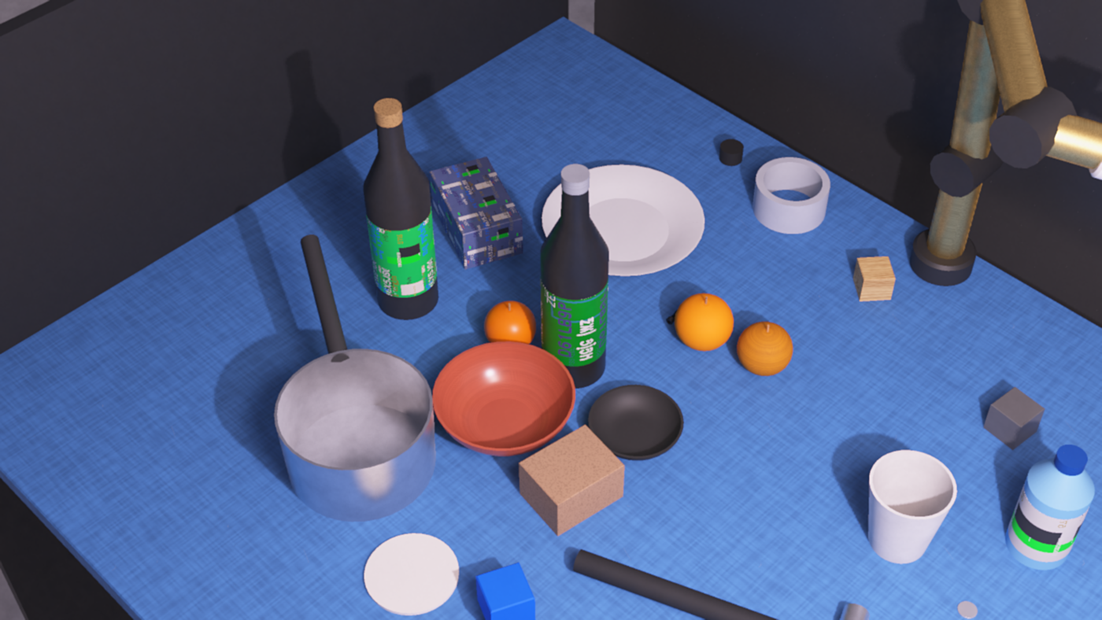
Give me the range from the camera to the coin at (x=967, y=610).
=> 5.0 feet
Which is nearer to the camera, would you say: the bottle at (x=575, y=284) or the box at (x=476, y=212)?
=> the bottle
Would you say the cup at (x=910, y=496) or the point at (x=597, y=209) is farther from the camera?
=> the point at (x=597, y=209)
